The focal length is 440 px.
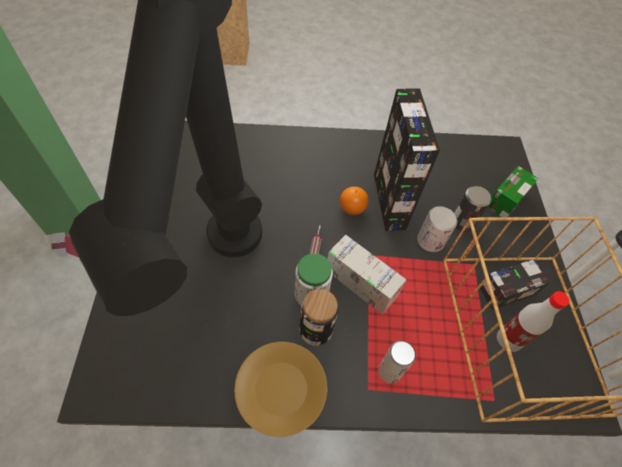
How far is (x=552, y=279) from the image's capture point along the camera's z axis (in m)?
1.132

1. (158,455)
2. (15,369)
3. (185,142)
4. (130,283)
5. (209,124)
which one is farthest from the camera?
(15,369)

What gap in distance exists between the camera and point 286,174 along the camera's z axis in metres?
1.276

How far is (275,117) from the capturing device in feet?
8.040

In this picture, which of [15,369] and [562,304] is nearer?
[562,304]

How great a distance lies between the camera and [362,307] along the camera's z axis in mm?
1062

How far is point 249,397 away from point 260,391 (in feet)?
0.083

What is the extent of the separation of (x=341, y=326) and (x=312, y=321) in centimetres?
15.8

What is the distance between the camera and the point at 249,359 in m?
0.959

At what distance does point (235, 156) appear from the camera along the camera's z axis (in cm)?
87.6

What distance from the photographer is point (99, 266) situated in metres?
0.522

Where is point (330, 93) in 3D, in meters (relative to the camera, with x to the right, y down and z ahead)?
(0.117, -0.831, 2.590)

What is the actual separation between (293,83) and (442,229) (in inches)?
72.29

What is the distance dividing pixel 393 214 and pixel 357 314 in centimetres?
27.3

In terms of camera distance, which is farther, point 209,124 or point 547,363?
point 547,363

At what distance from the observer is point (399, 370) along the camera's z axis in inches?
34.47

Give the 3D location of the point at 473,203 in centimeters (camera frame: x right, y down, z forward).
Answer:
(40.8, -7.5, 110.2)
